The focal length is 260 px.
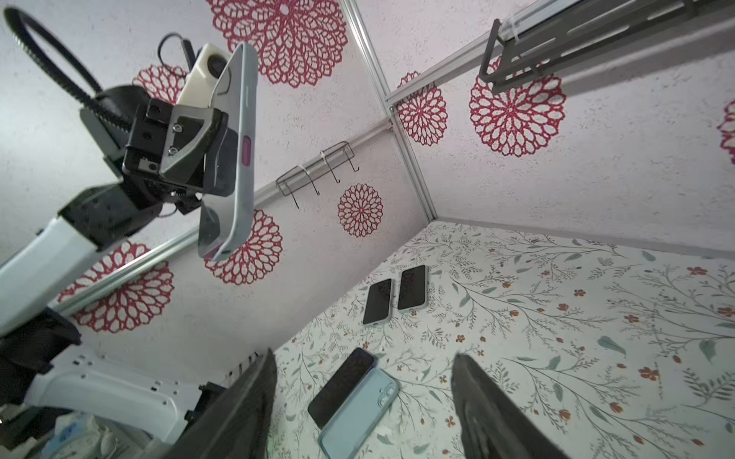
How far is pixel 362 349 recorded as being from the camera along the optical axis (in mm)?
570

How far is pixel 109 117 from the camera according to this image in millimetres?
268

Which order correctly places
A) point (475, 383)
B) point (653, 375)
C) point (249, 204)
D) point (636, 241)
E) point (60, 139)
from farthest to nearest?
point (60, 139) > point (636, 241) > point (653, 375) > point (249, 204) > point (475, 383)

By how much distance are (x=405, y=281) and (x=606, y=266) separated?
0.398 metres

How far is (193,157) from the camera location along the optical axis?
0.220 m

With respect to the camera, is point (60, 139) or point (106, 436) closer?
point (60, 139)

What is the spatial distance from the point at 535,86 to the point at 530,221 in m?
0.312

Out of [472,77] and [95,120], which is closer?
[95,120]

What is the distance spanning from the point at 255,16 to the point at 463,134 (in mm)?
633

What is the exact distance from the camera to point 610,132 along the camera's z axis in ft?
1.484

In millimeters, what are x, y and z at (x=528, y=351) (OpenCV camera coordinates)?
(253, 187, 399)

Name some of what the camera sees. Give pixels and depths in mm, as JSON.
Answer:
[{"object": "tilted grey-cased phone", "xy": [238, 119], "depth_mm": 175}]

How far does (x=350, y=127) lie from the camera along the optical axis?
831mm

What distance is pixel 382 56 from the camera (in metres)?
0.793

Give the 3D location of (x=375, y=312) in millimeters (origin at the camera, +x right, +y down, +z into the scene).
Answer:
(25, 207, 633)

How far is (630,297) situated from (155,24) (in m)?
1.069

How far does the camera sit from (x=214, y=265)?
69.4cm

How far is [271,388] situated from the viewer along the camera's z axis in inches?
3.57
